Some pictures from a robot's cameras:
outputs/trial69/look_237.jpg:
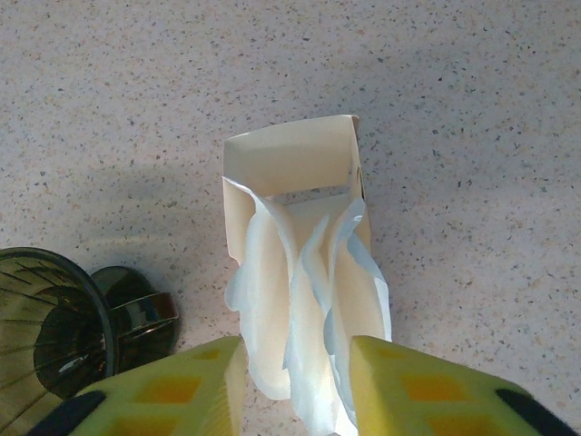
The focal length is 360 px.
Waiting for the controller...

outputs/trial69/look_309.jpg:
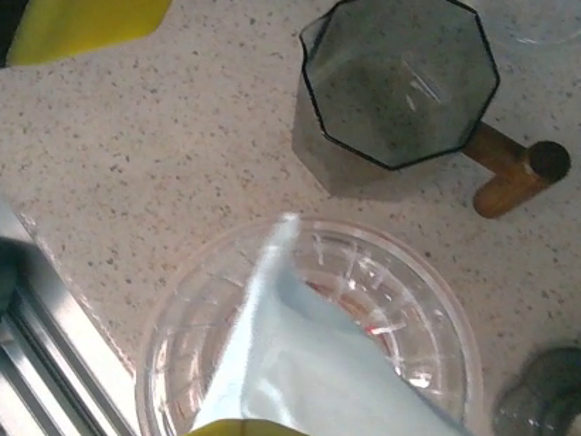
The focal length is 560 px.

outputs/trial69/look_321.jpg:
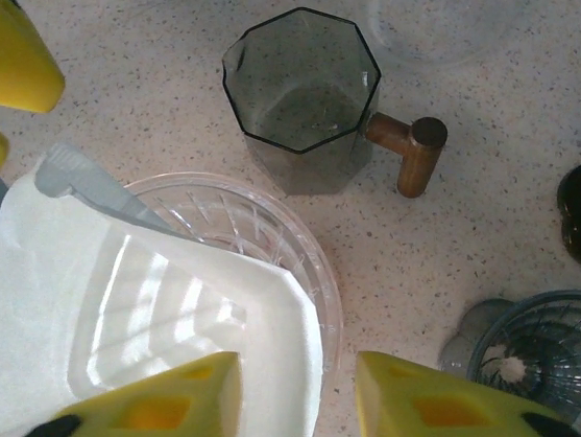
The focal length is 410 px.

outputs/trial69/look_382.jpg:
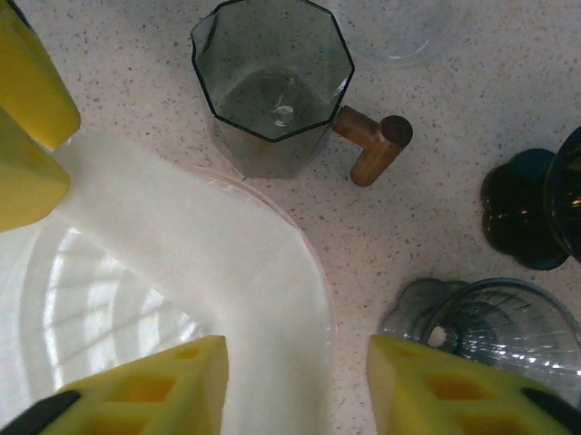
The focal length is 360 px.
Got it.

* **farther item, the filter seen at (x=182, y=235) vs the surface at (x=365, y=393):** surface at (x=365, y=393)
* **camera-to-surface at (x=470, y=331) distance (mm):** 256
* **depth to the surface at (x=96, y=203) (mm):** 97
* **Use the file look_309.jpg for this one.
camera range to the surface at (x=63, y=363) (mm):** 328
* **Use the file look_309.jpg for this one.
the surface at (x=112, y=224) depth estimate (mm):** 335
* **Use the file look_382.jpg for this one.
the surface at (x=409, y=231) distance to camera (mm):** 282
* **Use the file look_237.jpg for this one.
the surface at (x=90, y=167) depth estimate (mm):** 265
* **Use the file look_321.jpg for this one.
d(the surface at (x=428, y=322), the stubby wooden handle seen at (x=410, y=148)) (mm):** 131
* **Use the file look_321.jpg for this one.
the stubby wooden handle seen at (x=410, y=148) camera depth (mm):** 214
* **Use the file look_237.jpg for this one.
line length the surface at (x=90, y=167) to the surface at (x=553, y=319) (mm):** 328
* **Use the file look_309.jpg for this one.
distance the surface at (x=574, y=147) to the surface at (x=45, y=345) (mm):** 341
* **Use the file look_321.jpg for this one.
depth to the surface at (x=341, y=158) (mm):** 239
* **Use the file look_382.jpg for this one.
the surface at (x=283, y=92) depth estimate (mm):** 281
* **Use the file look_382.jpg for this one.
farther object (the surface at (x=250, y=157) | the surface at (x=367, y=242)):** surface at (x=367, y=242)
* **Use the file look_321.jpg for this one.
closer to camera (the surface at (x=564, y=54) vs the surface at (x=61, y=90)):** surface at (x=61, y=90)
